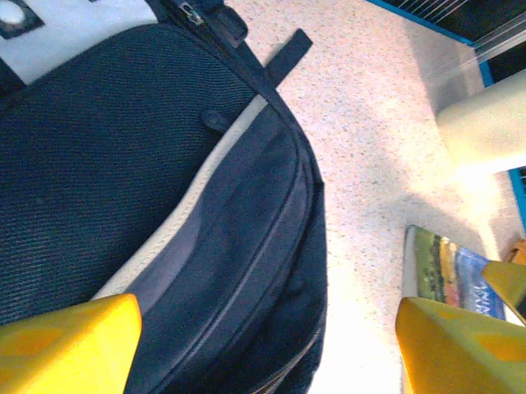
[request] If the black strap at (x=294, y=49) stays put, which way does the bag at (x=161, y=180) go to reach it, right or left?
[reply] Right.
[request] Which is it for the black strap at (x=294, y=49) to reach the bag at (x=161, y=180): farther from the camera, or closer to it?
[reply] Closer.
[request] If the robot picked up the black strap at (x=294, y=49), which way would it have to carry it in the image to reach the bag at (x=161, y=180), down or up?
[reply] Down.
